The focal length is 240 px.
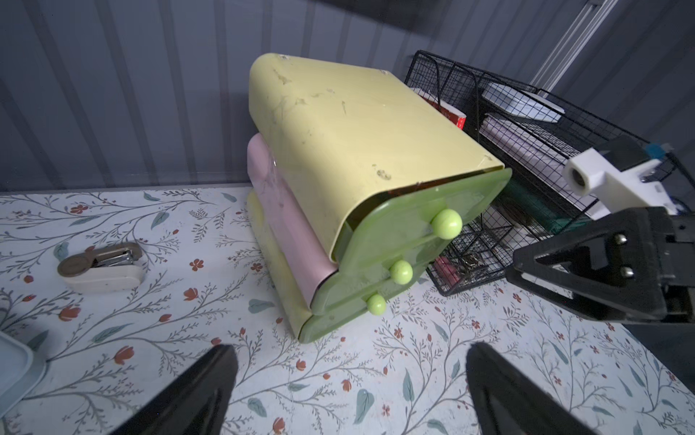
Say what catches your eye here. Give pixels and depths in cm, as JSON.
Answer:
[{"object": "stapler", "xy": [101, 269], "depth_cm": 26.1}]

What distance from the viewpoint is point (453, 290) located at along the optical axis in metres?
0.383

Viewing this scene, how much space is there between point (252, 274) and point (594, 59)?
80.1 cm

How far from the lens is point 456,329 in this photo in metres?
0.362

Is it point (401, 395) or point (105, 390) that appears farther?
point (401, 395)

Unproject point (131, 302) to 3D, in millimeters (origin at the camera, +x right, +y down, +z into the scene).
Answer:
(-240, 89, 270)

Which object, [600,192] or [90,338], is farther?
[90,338]

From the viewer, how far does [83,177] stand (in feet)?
1.190

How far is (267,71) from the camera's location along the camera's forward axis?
0.218m

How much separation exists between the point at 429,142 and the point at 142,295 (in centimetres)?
34.3

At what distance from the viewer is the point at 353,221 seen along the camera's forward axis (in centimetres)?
15.0

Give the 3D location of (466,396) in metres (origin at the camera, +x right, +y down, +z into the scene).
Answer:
(0.148, 0.208, 0.302)

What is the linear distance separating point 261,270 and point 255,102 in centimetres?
20.5

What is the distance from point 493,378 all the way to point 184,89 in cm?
43.6

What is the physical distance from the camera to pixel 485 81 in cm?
51.3

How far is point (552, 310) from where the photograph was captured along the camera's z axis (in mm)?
445

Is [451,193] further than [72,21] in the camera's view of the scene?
No

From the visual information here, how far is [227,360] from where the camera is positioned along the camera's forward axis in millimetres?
90
